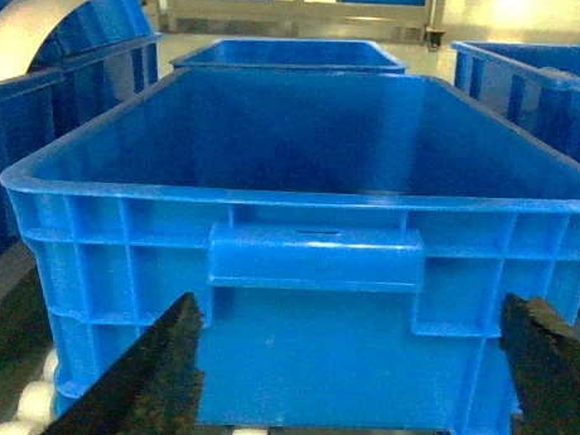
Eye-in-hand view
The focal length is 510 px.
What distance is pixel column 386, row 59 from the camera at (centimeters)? Maybe 79.5 cm.
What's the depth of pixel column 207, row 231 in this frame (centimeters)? Roughly 25.0 cm from the viewpoint.
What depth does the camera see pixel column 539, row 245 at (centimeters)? Around 24.8 cm.
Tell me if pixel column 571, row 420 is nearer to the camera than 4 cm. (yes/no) No.
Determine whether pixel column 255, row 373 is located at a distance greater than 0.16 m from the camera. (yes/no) Yes.
